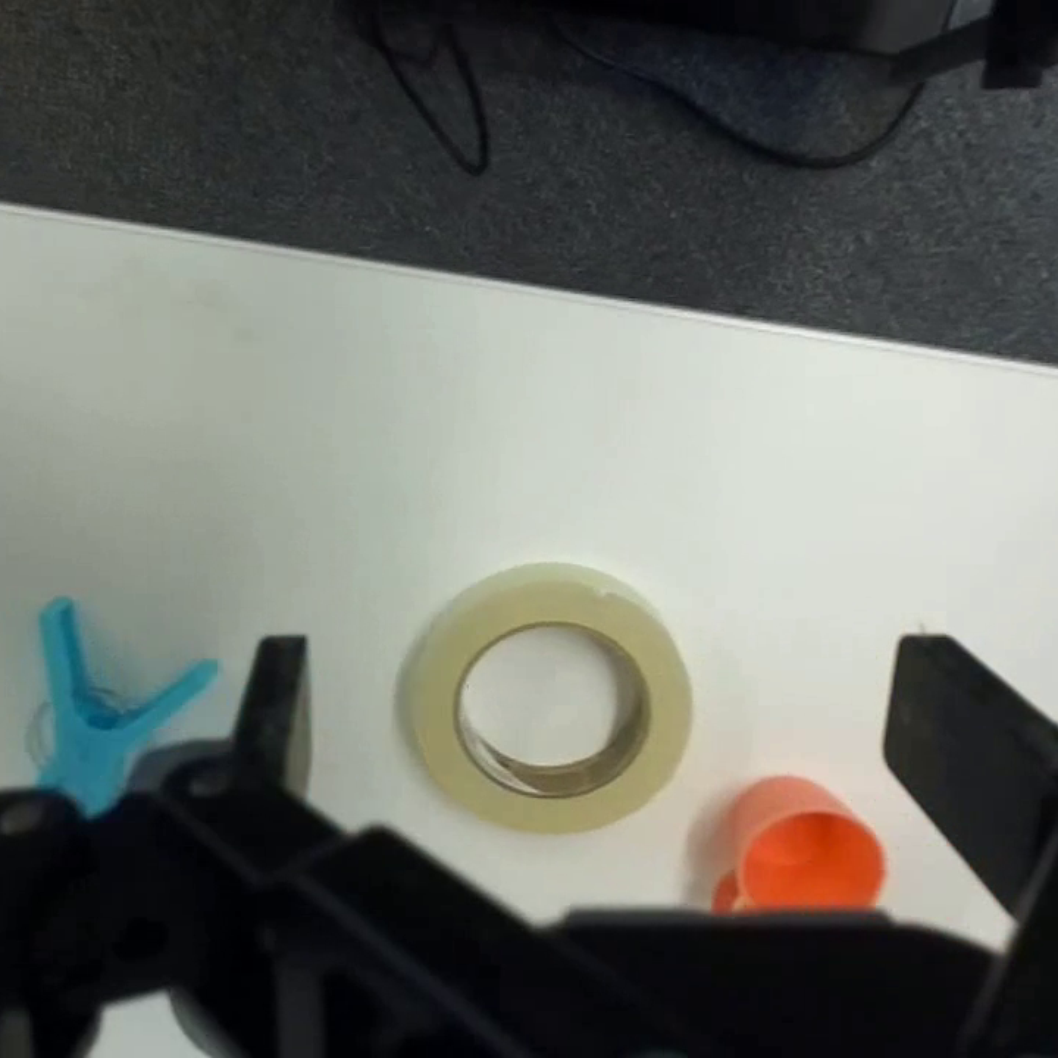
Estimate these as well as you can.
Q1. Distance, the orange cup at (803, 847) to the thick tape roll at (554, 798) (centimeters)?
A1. 11.8 cm.

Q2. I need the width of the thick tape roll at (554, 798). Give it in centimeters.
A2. 11.6 cm.

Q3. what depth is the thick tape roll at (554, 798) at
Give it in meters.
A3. 0.466 m.

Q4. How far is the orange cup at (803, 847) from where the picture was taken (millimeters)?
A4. 482 mm.

